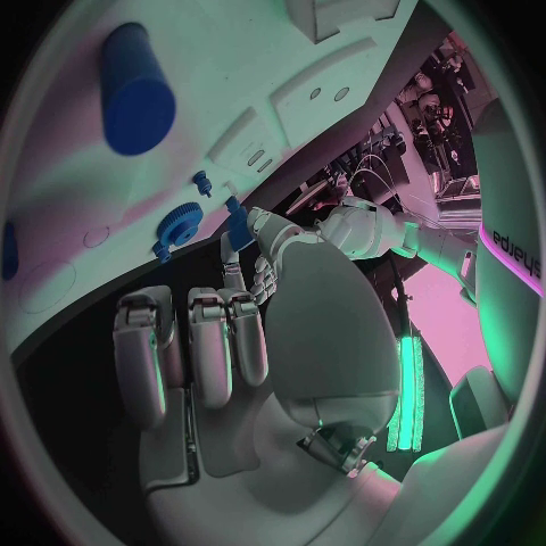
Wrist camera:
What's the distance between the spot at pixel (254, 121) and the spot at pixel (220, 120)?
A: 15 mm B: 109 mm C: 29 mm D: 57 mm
C: 29 mm
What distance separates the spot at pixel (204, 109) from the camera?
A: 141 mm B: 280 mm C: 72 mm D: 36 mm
C: 72 mm
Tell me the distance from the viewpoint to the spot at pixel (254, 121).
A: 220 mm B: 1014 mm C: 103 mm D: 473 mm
C: 103 mm
